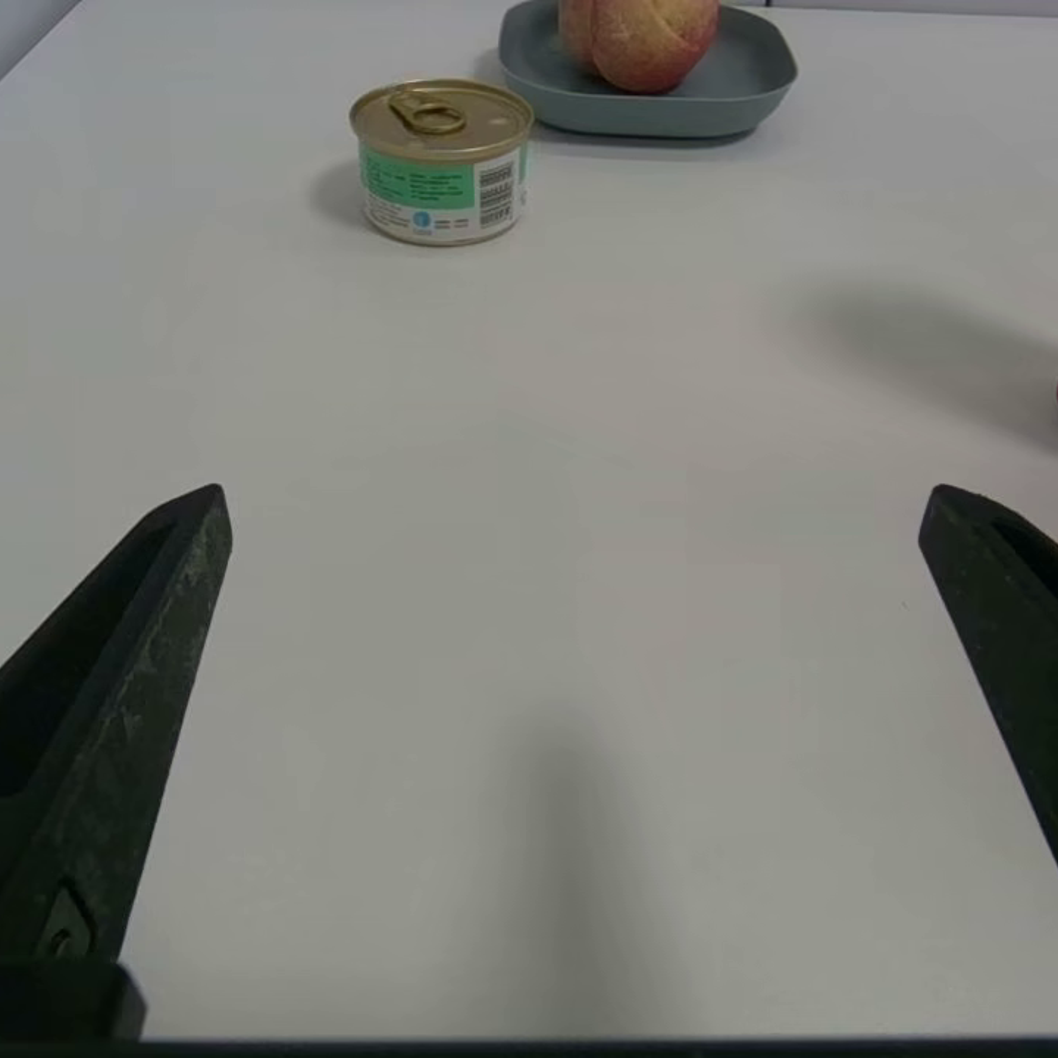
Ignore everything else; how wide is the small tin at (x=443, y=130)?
58 mm
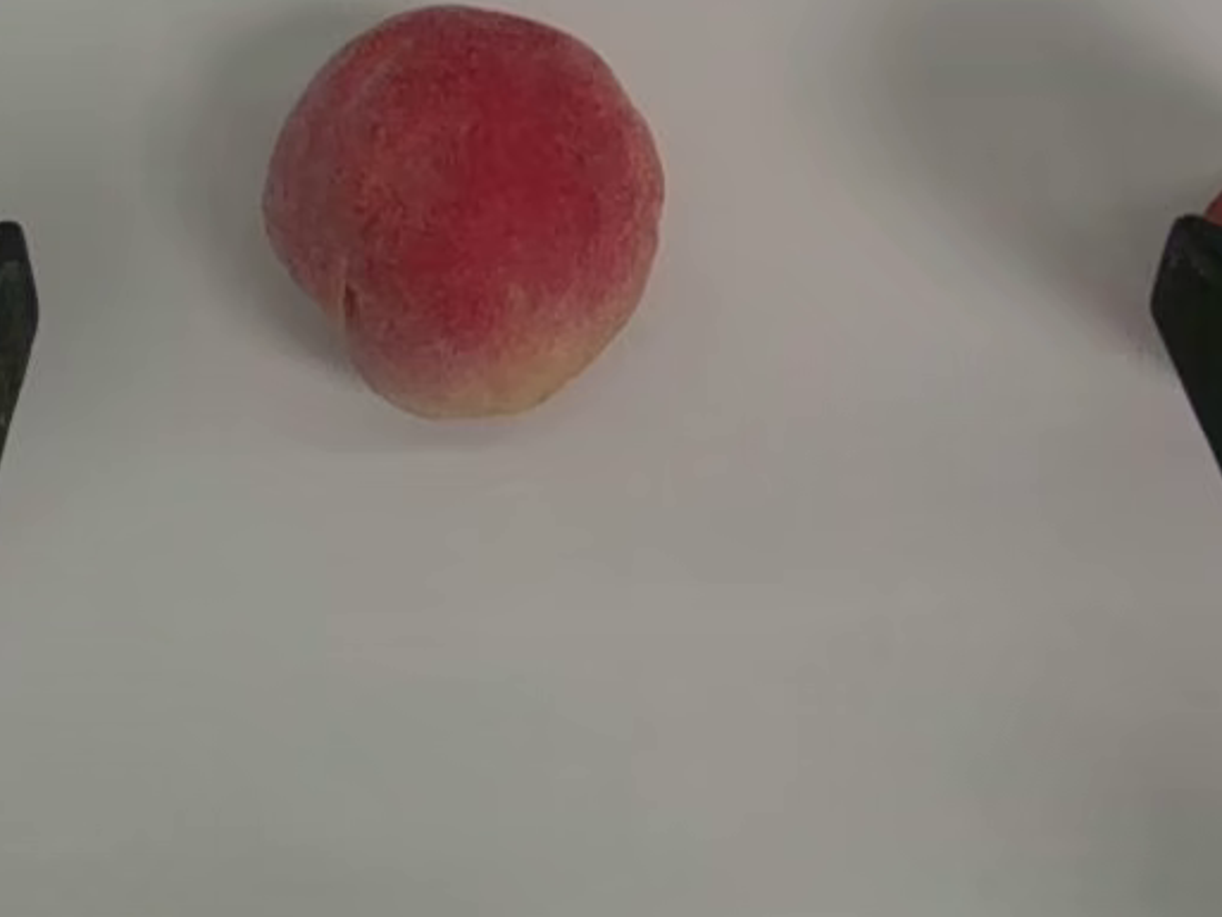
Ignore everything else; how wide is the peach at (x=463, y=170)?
63 mm
